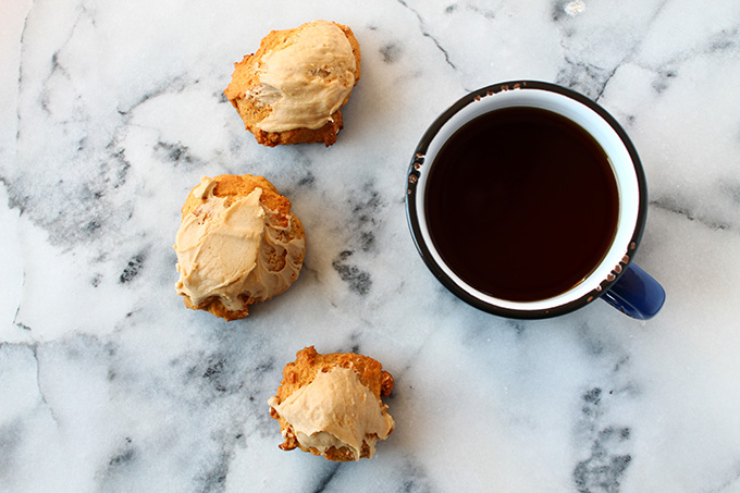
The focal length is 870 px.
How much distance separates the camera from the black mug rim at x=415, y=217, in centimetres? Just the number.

31.4

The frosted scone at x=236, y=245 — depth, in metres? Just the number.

0.337

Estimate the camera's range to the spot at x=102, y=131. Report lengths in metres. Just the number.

0.370

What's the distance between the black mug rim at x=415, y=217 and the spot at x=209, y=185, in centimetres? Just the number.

8.6

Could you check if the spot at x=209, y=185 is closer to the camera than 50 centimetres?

yes

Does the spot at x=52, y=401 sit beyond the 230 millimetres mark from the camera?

yes

